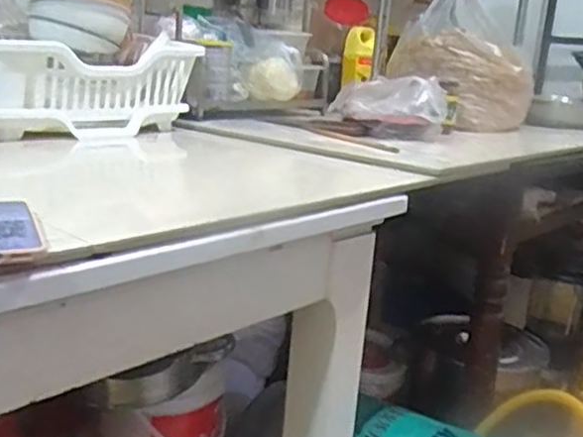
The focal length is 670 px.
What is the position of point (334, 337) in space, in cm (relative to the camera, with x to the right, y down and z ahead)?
(6.1, 16.8, 95.2)

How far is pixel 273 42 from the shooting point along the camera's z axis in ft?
5.13

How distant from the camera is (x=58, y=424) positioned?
45.76 inches

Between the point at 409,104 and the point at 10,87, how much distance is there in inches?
26.94

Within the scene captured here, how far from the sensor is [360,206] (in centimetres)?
83.4

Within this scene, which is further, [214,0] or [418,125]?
[214,0]

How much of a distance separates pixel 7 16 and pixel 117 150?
0.30 meters

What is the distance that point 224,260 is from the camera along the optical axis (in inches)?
27.86

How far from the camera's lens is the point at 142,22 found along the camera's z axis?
1424 mm

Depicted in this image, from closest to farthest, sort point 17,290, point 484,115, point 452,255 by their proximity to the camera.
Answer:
point 17,290 < point 484,115 < point 452,255

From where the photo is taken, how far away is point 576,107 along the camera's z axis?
5.974 feet

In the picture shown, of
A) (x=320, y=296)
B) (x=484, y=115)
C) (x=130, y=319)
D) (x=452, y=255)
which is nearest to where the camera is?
(x=130, y=319)

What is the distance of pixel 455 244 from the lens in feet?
5.98

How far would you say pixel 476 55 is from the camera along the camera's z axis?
149.8cm

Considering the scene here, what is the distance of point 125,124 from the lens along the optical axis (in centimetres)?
114.5

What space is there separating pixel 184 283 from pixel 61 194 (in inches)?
20.77

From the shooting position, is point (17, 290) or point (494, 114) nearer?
point (17, 290)

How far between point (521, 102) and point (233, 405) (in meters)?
0.92

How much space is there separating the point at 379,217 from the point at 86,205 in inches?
21.41

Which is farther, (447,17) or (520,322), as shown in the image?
(520,322)

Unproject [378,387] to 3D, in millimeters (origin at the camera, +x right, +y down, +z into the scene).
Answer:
(213, 417, 1664)

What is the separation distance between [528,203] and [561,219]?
29.8 centimetres

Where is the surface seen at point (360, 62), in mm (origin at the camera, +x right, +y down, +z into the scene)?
(175, -397, 1708)
